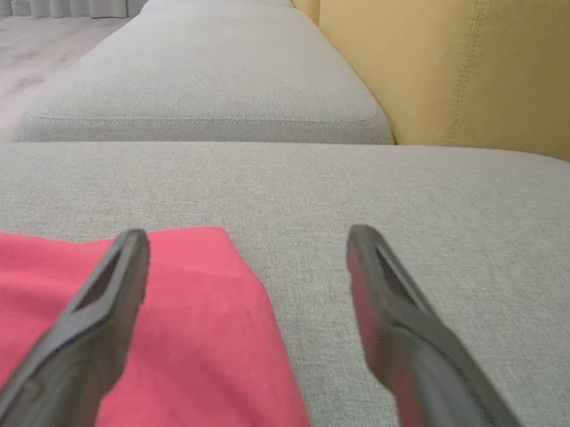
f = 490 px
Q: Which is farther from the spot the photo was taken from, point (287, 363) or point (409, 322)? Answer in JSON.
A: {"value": "point (287, 363)"}
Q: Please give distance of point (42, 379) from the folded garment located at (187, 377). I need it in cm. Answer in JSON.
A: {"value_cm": 13.7}
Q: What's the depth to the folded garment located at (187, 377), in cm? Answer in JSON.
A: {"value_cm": 19.8}
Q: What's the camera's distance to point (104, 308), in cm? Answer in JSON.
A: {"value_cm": 8.3}
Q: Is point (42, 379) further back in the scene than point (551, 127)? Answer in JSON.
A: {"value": false}
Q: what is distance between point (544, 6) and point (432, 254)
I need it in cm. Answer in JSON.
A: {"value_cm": 40.9}
